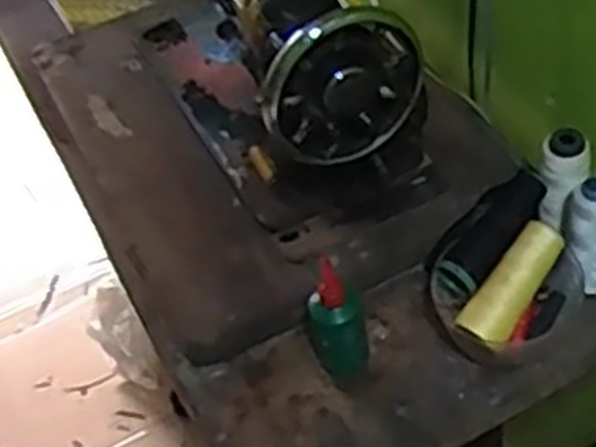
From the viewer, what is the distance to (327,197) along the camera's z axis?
3.010 ft

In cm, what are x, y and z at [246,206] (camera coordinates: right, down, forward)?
(-4.6, -1.5, 94.3)

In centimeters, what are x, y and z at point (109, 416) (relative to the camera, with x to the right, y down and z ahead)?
(-31.5, 33.0, 173.0)

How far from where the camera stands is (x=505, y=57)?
3.193 ft

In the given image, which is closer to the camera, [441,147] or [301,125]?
[301,125]

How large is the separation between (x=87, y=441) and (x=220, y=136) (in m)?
0.877

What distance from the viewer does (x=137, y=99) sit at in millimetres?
1084

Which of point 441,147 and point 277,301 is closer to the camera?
point 277,301

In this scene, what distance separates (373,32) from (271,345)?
0.275 metres

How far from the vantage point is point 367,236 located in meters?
0.897

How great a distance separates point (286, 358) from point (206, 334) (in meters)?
0.071

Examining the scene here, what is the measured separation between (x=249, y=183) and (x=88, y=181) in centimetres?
15.7

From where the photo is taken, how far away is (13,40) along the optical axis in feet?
3.836

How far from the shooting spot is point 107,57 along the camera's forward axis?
113.9 centimetres

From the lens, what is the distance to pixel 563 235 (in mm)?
807

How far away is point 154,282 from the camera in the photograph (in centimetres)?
89.3

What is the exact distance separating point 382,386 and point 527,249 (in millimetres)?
164

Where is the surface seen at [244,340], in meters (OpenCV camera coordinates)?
(-0.043, 0.100, 0.854)

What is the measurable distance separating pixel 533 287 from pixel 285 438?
232 millimetres

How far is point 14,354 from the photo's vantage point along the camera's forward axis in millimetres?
1821
